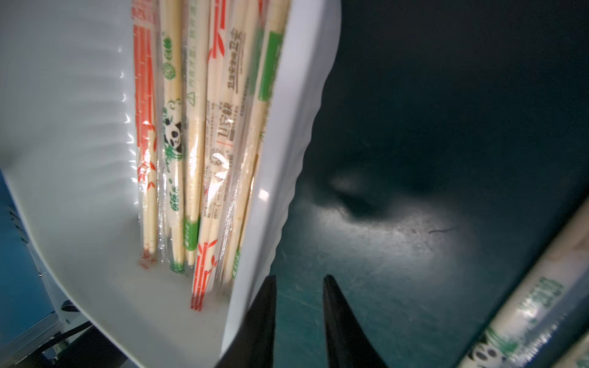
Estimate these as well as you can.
Is the white plastic tray at column 66, row 42 located on the left relative to the gripper in this image? Reply YES or NO.
=> YES
Given the gripper's current pointing direction, how far ahead of the fingertips is the white plastic tray at column 66, row 42? Tell me briefly.
=> 2.9 inches.
